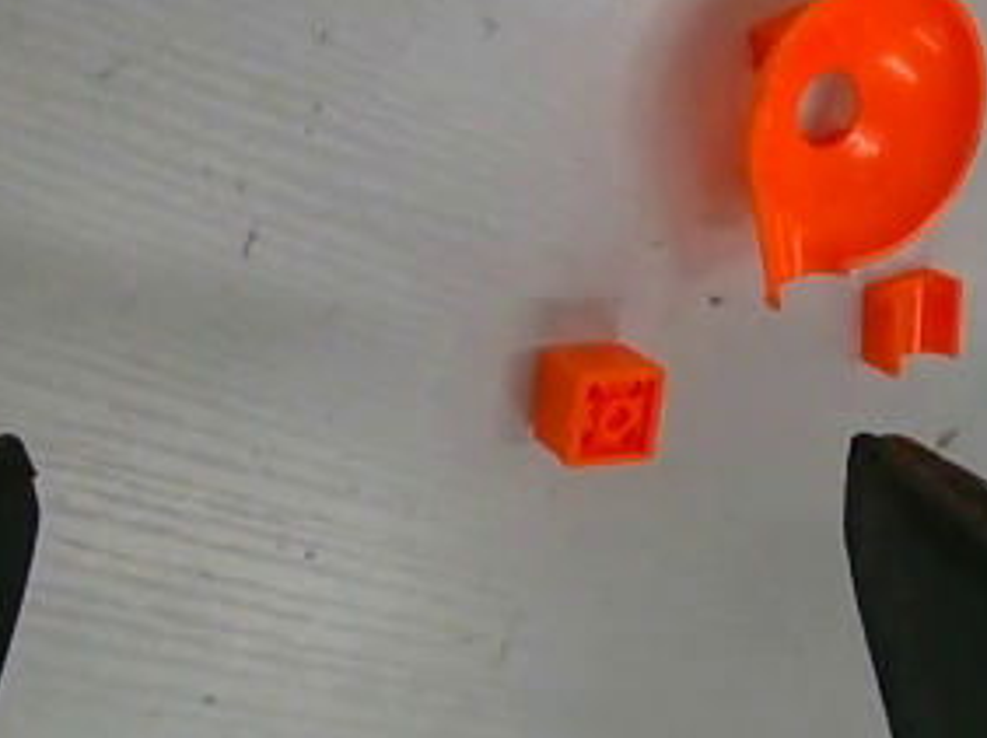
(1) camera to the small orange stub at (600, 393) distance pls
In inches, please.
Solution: 8.6 inches
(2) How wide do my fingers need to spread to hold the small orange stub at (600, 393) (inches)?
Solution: 0.8 inches
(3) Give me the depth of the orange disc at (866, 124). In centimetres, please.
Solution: 22.3 centimetres
